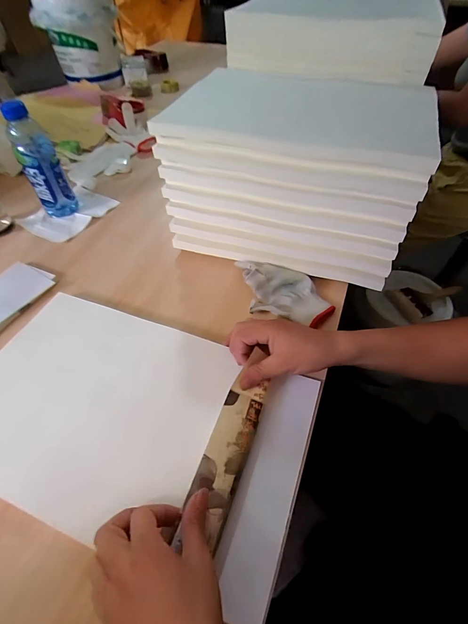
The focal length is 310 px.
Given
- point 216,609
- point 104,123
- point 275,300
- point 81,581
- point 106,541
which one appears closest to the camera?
point 216,609

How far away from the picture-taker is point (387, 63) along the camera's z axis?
21.56 inches

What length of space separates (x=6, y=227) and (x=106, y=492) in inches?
23.40

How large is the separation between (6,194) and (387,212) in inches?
32.63

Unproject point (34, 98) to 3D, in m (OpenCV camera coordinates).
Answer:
(-0.641, -0.685, 1.006)

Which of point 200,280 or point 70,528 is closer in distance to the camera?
point 70,528

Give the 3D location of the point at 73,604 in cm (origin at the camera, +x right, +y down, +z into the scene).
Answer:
(-15.2, 27.7, 29.7)

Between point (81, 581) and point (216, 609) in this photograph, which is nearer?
point (216, 609)

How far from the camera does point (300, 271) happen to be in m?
0.54

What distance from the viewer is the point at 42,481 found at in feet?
1.13

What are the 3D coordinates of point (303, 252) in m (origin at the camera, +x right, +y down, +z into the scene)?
(0.114, -0.097, 0.515)

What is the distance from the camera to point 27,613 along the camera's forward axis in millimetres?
297

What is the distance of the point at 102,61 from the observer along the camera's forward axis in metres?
1.13

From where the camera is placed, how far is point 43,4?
0.99 m

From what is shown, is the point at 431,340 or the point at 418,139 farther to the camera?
the point at 418,139

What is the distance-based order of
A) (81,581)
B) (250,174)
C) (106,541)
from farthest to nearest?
(250,174), (81,581), (106,541)

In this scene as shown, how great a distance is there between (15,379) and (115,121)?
80.9 centimetres

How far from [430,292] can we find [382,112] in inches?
24.00

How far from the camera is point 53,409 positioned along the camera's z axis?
39.3 cm

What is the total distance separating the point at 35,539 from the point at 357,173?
1.831 ft

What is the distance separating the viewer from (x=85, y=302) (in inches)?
19.91

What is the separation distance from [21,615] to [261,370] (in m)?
0.33

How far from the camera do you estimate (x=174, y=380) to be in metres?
0.43
